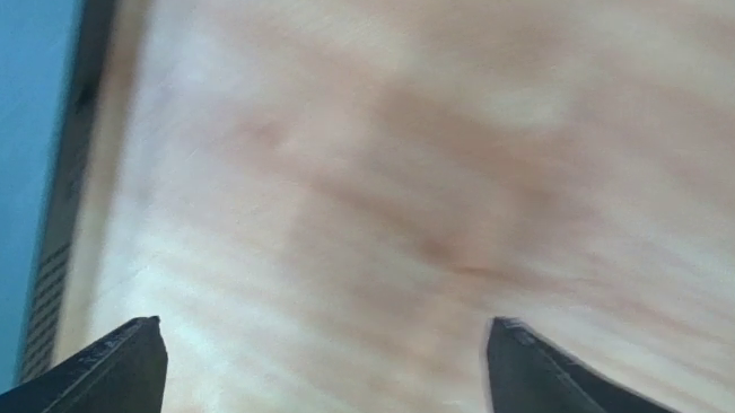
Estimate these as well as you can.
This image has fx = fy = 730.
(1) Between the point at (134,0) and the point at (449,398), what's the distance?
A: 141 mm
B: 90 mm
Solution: A
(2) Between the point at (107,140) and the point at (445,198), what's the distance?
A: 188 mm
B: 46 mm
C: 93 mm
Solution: C
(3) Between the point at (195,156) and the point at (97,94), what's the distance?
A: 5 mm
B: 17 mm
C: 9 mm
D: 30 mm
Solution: D
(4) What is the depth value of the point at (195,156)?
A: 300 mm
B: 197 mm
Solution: B
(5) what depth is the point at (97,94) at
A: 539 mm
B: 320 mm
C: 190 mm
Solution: C
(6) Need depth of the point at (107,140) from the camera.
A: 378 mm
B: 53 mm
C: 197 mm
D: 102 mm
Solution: C
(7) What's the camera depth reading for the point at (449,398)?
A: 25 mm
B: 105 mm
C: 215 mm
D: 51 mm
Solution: C
